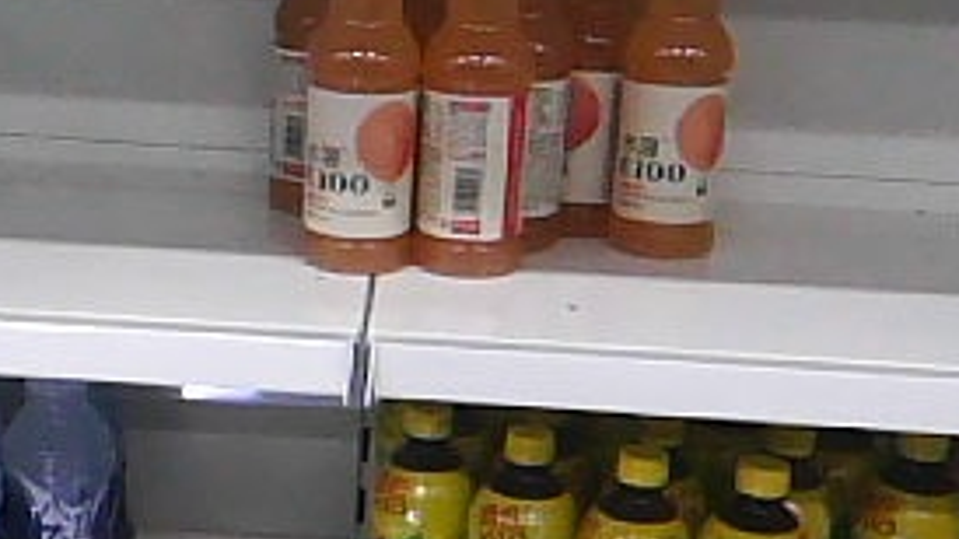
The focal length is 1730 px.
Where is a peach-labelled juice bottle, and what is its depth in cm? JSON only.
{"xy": [358, 211], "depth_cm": 98.4}
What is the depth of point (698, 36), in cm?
101.7
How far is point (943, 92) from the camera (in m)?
1.165
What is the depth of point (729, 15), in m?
1.166
